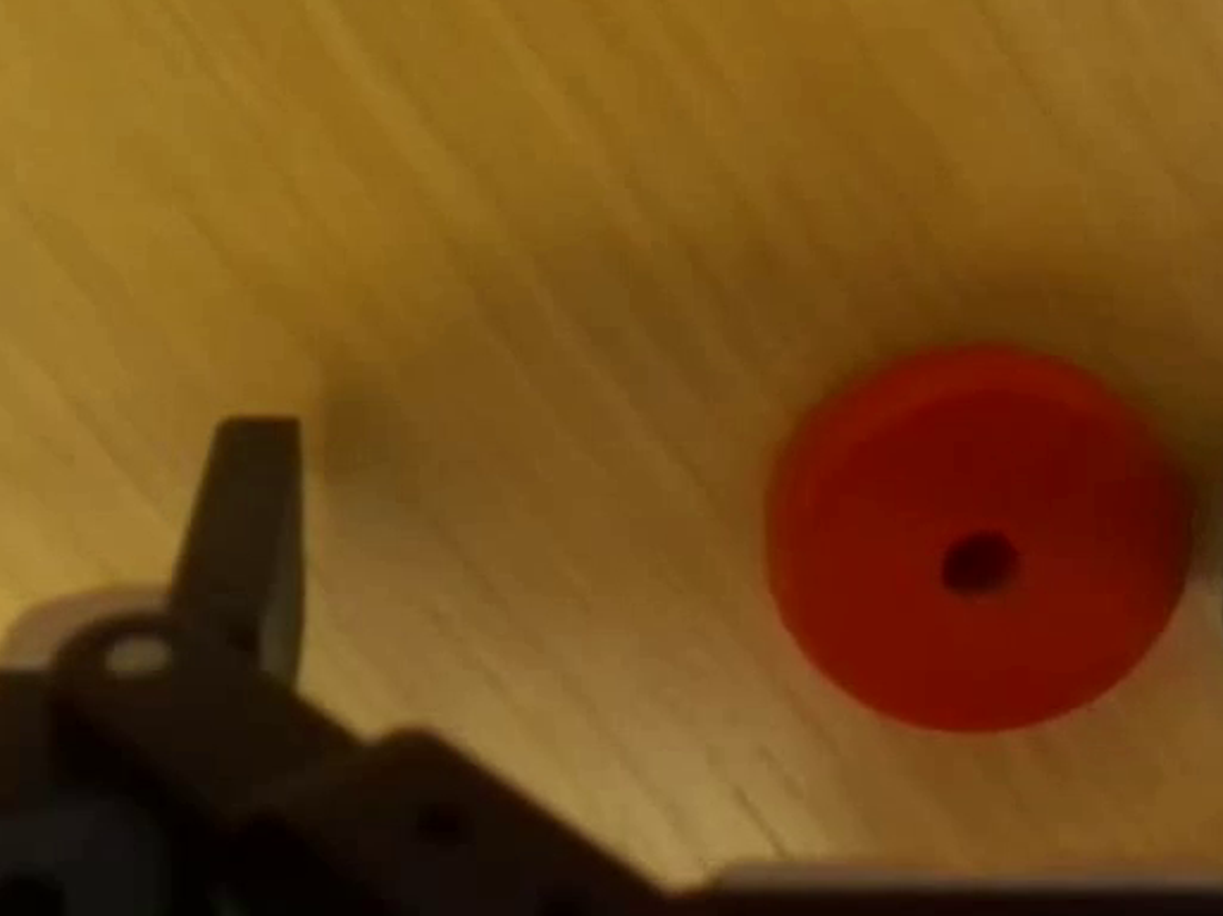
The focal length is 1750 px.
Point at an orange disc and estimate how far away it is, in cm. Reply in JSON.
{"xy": [973, 497], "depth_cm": 15.5}
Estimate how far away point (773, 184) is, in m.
0.15
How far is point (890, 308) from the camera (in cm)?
15.8
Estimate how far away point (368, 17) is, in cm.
15.2
